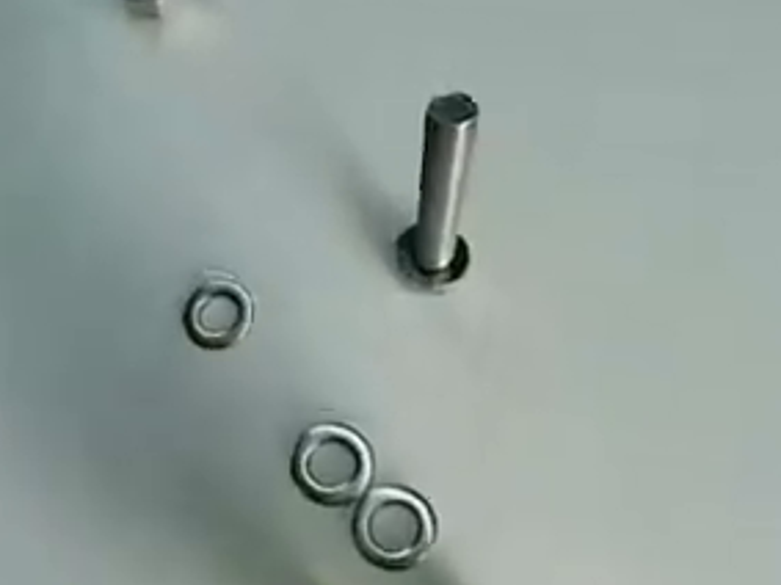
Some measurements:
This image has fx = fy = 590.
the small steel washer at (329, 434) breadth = 1.8 cm
